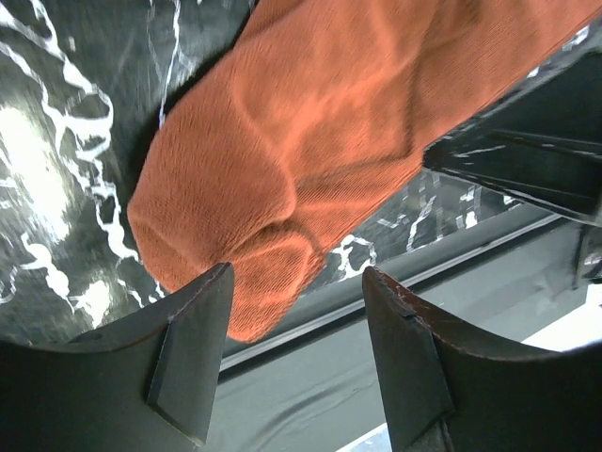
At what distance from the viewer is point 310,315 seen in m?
0.25

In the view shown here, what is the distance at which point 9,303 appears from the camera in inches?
6.75

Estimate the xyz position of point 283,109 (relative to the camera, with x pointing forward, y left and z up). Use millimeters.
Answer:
(171, 9, 56)

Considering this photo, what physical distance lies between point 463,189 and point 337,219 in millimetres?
112

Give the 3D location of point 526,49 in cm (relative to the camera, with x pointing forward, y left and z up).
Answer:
(24.7, -15.2, 12.3)

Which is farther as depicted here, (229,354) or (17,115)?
(229,354)

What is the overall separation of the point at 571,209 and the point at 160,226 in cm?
16.7

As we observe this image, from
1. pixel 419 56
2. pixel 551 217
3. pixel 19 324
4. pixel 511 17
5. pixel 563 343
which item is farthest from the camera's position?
pixel 563 343

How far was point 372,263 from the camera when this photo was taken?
26.1cm

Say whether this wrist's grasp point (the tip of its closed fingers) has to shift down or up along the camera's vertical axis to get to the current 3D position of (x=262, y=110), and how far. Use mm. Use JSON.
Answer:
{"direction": "up", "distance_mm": 73}

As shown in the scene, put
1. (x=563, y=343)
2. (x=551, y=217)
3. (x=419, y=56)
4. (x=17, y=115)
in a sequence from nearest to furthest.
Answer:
(x=17, y=115) → (x=419, y=56) → (x=551, y=217) → (x=563, y=343)

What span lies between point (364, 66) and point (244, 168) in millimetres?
82

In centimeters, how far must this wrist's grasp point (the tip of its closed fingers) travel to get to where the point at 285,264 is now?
6.7

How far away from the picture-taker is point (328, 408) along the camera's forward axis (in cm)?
28.7

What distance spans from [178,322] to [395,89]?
181 millimetres

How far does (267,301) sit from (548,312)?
0.33 meters

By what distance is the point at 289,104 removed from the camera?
0.557 ft

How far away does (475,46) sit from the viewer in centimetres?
23.2

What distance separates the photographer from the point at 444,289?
304 millimetres

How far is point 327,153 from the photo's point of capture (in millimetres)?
210

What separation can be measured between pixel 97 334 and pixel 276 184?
0.327 ft

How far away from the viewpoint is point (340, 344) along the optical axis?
27.2 cm

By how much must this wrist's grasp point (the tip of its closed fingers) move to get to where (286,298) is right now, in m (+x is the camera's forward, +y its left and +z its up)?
(0.072, 0.008, -0.023)

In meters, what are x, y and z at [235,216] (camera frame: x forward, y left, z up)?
(0.150, 0.027, 0.005)

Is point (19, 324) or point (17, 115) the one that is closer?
point (17, 115)

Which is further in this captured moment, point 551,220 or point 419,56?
point 551,220

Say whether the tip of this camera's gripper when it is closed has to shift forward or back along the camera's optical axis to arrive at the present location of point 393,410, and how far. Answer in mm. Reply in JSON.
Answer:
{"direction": "back", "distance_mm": 45}
